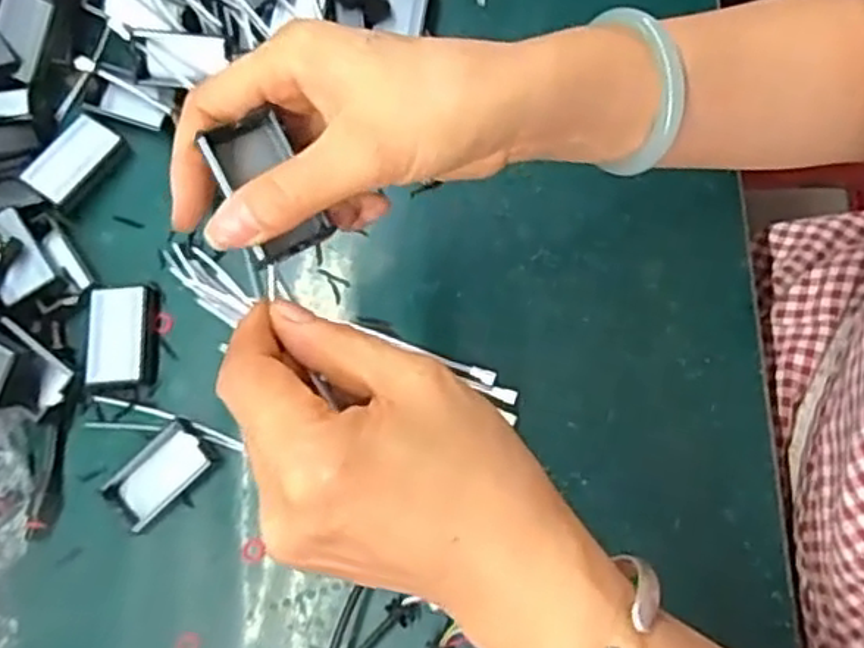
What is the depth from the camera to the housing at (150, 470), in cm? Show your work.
Edges: (124, 512), (201, 440)
True size across the view ≈ 5.3 cm
Size in pixels = √((201 - 124)² + (512 - 440)²) = 105 px
Focal length ≈ 850 px
Depth = focal length × true size / size in pixels = 850 × 5.3 / 105 = 42.9 cm
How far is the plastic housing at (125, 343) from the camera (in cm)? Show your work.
Edges: (120, 287), (120, 389)
True size across the view ≈ 5.4 cm
Size in pixels = 389 - 287 = 102 px
Depth = focal length × true size / size in pixels = 850 × 5.4 / 102 = 45.0 cm
